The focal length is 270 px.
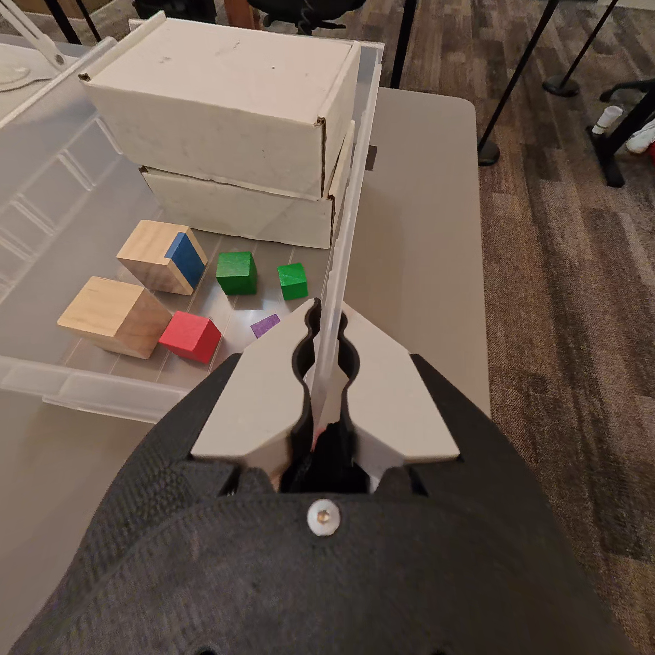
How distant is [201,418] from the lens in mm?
71

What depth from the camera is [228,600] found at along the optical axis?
40mm

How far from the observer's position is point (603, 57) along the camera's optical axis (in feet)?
7.36

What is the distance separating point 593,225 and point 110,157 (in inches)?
75.10

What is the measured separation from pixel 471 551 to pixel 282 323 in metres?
0.09

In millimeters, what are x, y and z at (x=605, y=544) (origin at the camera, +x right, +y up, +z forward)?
(786, -616, 778)

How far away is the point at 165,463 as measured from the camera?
0.202 feet

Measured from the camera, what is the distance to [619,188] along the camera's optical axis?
148.8 cm

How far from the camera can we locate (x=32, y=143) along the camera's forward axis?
18.4 cm

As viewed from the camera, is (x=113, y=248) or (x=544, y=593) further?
(x=113, y=248)

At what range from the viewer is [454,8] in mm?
2665

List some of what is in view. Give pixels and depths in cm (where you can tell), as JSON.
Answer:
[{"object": "purple cube", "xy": [265, 325]}, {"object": "red cube", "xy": [189, 335], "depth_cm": 18.1}, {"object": "clear bin", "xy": [88, 390]}]

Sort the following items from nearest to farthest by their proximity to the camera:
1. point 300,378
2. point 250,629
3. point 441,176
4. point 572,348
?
1. point 250,629
2. point 300,378
3. point 441,176
4. point 572,348

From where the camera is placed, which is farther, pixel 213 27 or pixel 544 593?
pixel 213 27

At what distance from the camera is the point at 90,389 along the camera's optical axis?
0.476ft

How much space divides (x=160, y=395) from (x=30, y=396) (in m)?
0.13

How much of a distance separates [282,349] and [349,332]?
0.03 meters

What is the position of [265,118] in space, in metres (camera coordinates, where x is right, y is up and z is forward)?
(-0.035, 0.120, 0.157)
